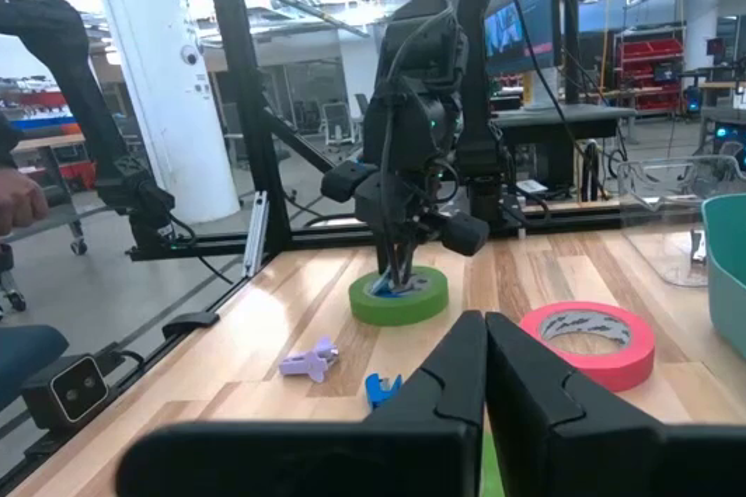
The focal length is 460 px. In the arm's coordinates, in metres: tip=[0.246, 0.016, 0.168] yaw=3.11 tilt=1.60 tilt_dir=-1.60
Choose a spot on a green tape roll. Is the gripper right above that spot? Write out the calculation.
Green tape roll: pixel (419, 303)
Going straight down, the gripper lands: below the image
Error right in the image ≈ -0.051 m
Error up in the image ≈ 0.364 m
Image right, in the arm's axes = (cos(yaw), sin(yaw)) = (cos(3.11), sin(3.11)) = (-1.000, 0.032)
Image up, in the arm's axes = (-sin(yaw), cos(yaw)) = (-0.032, -1.000)
Move = error right × image right + error up × image up = -0.051 × (-1.000, 0.032) + 0.364 × (-0.032, -1.000) = (0.039, -0.366) m
Target = tip + move = (0.246, 0.016) + (0.039, -0.366) = (0.285, -0.350) m
Length of the move = √(0.039² + (-0.366)²) = 0.368 m
Lined up (within 0.02 m)? 0.368 ≥ 0.02, so no
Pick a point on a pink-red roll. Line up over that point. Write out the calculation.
Pink-red roll: pixel (619, 369)
Going straight down, the gripper lands: below the image
Error right in the image ≈ 0.115 m
Error up in the image ≈ 0.214 m
Image right, in the arm's axes = (cos(yaw), sin(yaw)) = (cos(3.11), sin(3.11)) = (-1.000, 0.032)
Image up, in the arm's axes = (-sin(yaw), cos(yaw)) = (-0.032, -1.000)
Move = error right × image right + error up × image up = 0.115 × (-1.000, 0.032) + 0.214 × (-0.032, -1.000) = (-0.122, -0.210) m
Target = tip + move = (0.246, 0.016) + (-0.122, -0.210) = (0.124, -0.194) m
Length of the move = √((-0.122)² + (-0.210)²) = 0.243 m
Lined up before moving (within 0.02 m)? 0.243 ≥ 0.02, so no
